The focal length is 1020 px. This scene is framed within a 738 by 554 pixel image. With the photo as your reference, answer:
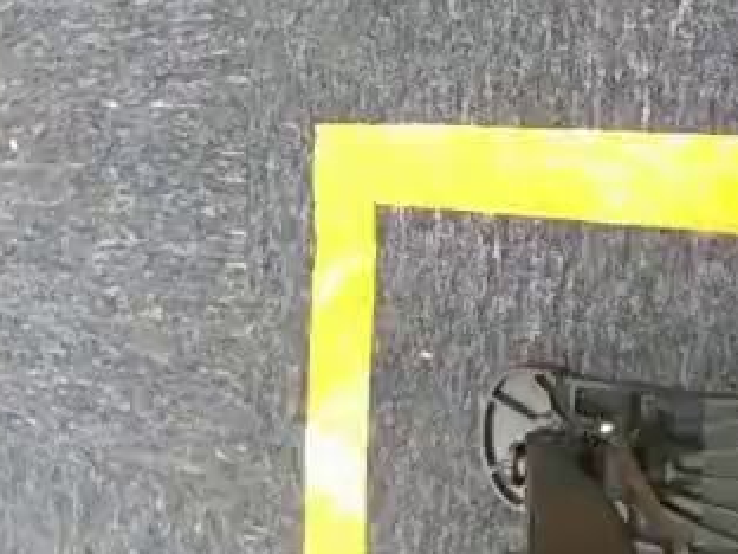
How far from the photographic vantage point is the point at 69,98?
922mm

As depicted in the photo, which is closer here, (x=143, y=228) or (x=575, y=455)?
(x=575, y=455)

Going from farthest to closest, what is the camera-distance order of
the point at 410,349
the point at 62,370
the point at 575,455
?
the point at 62,370, the point at 410,349, the point at 575,455

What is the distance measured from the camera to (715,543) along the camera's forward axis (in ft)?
1.990

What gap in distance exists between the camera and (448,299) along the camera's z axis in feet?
2.382

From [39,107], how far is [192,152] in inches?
7.66

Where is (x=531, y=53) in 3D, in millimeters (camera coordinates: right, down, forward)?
(108, -148, 666)

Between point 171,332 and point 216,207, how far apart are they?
0.402ft

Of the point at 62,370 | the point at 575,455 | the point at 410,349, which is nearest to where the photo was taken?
the point at 575,455

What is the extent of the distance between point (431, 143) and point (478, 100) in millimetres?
48

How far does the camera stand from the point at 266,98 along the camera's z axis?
31.36 inches

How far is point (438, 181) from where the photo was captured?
717 mm

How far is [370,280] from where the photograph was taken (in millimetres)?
762

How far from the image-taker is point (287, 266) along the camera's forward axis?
80.6 cm

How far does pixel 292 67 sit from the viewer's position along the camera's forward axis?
2.555ft

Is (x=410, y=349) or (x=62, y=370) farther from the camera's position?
(x=62, y=370)

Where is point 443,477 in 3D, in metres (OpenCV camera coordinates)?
(0.055, 0.146, 0.749)

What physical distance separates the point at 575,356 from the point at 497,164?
0.457ft

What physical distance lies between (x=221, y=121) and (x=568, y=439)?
0.385 metres

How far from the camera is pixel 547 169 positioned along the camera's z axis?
0.669m

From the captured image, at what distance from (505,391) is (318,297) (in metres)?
0.176

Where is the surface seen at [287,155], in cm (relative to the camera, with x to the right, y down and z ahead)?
(-6.2, -9.4, 79.1)
